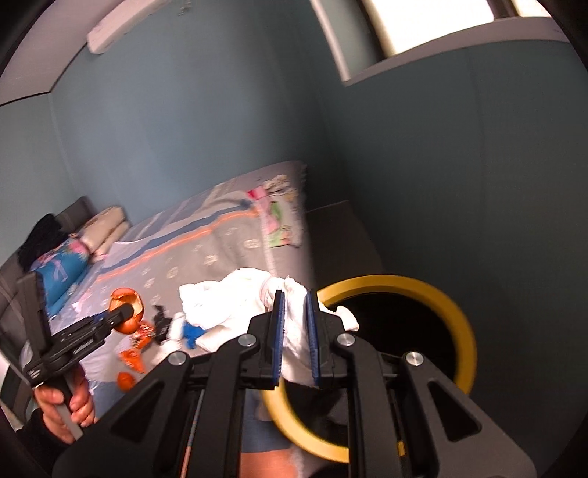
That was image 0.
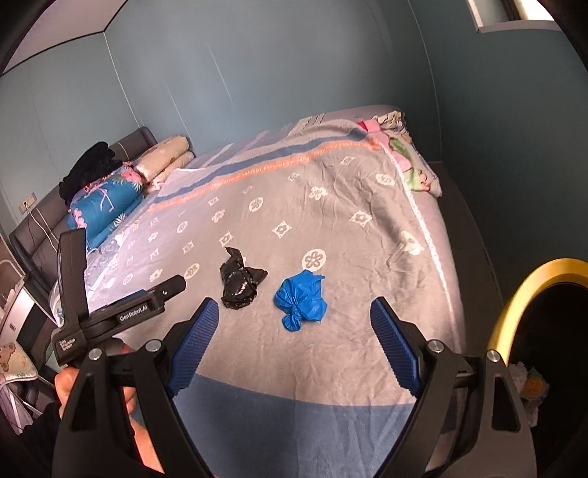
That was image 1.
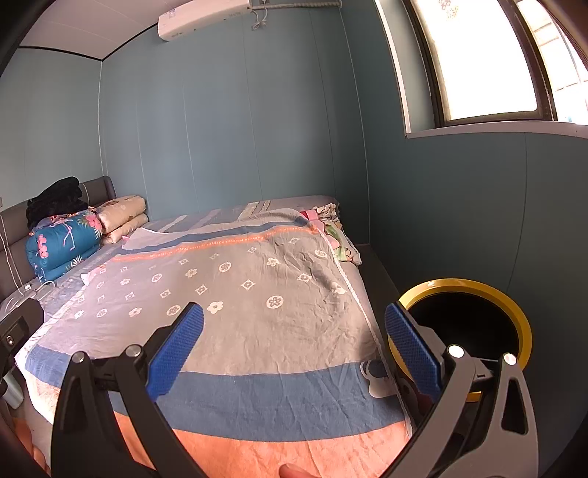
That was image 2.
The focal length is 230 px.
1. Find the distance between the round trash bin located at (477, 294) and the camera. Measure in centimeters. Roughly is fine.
I'd say 34 cm.
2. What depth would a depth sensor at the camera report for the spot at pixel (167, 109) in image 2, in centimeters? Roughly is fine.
160 cm from the camera.
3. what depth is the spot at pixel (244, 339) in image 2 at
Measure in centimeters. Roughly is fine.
I'd say 43 cm.
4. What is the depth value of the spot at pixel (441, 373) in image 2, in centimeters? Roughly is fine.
6 cm, roughly.
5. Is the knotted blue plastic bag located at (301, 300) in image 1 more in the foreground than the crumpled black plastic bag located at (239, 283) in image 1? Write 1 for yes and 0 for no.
1
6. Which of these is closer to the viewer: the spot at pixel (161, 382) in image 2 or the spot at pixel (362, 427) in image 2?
The spot at pixel (161, 382) in image 2 is nearer the lens.
